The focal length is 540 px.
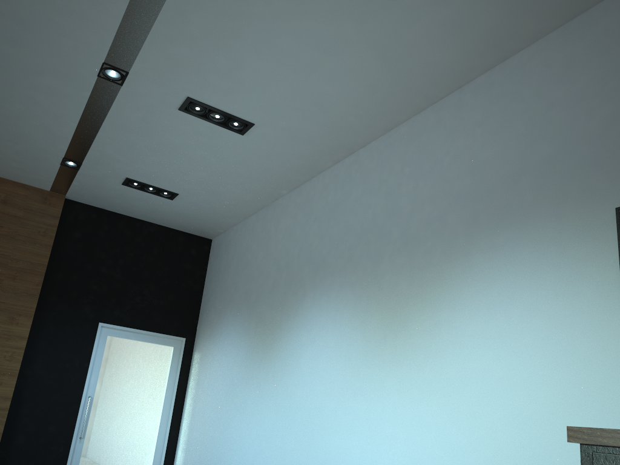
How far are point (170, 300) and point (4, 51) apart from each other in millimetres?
4119

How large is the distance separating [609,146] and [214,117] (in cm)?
326

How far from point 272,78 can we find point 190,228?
4.02m

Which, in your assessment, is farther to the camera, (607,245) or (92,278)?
(92,278)

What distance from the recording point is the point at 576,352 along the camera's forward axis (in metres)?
2.78

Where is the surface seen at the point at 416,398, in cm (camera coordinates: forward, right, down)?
(368, 73, 97)

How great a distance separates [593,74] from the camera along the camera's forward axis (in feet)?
10.2

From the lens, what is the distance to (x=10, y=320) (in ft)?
21.3

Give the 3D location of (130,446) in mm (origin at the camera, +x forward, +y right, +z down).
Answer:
(7025, -2351, 2479)

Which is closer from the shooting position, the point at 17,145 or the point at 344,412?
the point at 344,412

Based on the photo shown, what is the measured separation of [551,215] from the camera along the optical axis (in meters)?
3.12

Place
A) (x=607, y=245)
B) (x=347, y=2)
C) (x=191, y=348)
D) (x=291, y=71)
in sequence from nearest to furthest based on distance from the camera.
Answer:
(x=607, y=245)
(x=347, y=2)
(x=291, y=71)
(x=191, y=348)

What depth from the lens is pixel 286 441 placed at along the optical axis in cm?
497

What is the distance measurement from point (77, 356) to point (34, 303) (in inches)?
33.6

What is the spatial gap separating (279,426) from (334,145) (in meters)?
2.74

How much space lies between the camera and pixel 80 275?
710 centimetres

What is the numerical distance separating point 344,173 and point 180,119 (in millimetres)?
1640

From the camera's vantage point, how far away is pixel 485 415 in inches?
124

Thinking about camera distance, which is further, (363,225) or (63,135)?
(63,135)

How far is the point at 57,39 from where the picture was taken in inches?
160

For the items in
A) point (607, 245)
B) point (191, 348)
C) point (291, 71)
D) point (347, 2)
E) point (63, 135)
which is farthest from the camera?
point (191, 348)

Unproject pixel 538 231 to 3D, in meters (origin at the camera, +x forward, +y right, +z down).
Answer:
(3.16, 1.35, -0.15)

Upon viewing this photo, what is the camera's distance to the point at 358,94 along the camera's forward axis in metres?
4.31
